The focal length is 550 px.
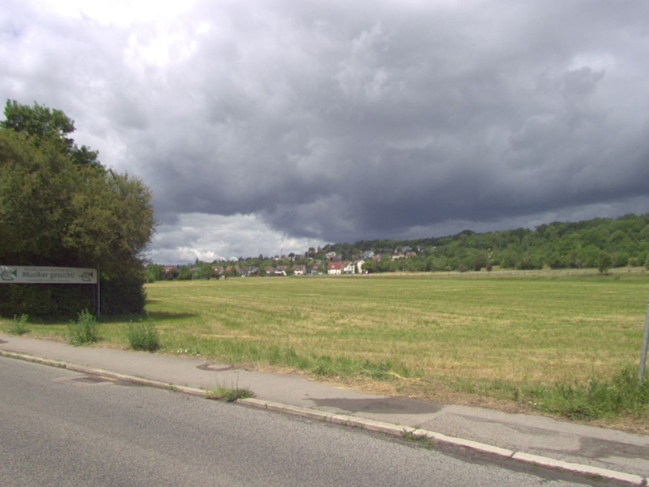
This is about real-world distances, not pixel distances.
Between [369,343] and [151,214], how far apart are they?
1767 cm

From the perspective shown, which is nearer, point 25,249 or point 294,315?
point 25,249

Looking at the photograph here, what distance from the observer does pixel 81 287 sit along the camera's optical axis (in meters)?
24.8

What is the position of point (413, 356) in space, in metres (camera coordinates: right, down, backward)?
(1.79, 2.25, -11.28)

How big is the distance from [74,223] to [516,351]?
1801cm

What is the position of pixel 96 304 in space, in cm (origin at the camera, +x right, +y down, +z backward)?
(-1100, 284, -2525)

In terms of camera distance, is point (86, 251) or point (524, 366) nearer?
point (524, 366)

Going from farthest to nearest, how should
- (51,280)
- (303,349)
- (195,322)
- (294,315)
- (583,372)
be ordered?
(294,315)
(195,322)
(51,280)
(303,349)
(583,372)

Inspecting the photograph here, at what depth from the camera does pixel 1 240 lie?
20564 millimetres

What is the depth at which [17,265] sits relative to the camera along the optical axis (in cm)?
2198

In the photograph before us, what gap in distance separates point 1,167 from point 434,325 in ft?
63.1

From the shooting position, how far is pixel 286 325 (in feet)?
79.6

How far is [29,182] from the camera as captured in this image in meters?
20.9

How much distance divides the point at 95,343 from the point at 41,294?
40.3ft

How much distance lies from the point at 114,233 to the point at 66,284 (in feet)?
10.0

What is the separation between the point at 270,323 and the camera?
81.5ft

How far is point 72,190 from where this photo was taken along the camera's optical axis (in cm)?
2334

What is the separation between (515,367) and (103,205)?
19.9m

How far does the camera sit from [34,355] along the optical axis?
11.4m

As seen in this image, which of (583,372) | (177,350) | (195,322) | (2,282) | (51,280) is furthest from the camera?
(195,322)

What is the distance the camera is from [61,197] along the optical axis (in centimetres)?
2288

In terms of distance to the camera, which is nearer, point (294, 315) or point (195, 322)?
point (195, 322)

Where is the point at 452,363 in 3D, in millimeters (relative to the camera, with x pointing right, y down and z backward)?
(2321, 2154, -10272)
